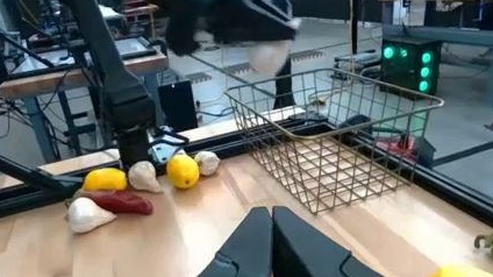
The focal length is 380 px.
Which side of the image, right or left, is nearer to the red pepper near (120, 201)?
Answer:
Left.
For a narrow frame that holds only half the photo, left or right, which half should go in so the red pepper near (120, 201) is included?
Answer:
Left.
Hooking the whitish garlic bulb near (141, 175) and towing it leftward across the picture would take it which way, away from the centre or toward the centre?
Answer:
Away from the centre.
